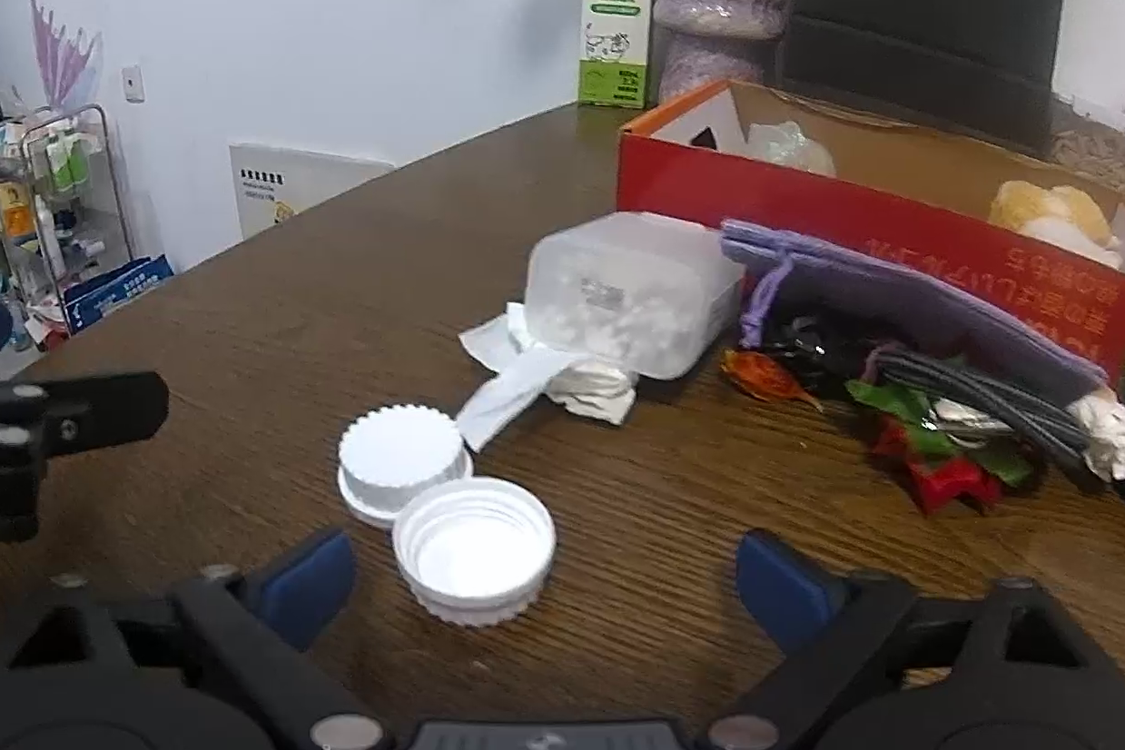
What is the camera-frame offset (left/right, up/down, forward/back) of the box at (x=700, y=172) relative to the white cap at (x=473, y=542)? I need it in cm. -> Right: 8.6 cm / up: 13.1 cm / forward: 11.8 cm
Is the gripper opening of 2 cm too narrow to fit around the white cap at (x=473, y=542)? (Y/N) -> Y
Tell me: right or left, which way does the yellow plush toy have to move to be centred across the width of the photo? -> Left
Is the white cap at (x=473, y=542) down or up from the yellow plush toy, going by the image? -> Down
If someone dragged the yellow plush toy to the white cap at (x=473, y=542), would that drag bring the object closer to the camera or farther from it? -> Closer
